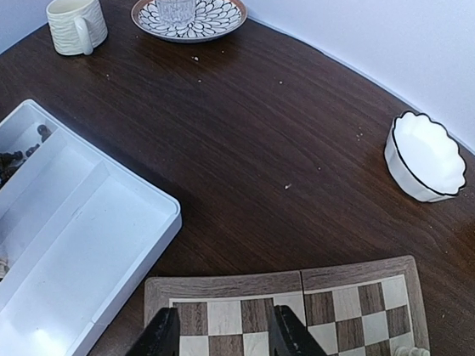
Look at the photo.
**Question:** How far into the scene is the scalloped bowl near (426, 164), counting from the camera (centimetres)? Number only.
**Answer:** 35.4

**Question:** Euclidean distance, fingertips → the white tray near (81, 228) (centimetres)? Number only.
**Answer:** 23.9

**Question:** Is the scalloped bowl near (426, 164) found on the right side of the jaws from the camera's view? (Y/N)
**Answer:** Y.

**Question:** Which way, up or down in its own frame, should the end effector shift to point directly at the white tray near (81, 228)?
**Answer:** down

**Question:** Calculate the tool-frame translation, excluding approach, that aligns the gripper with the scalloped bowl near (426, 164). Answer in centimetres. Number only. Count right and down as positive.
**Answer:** 30.4, 5.1

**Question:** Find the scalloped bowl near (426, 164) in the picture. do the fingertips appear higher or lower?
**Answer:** Lower.

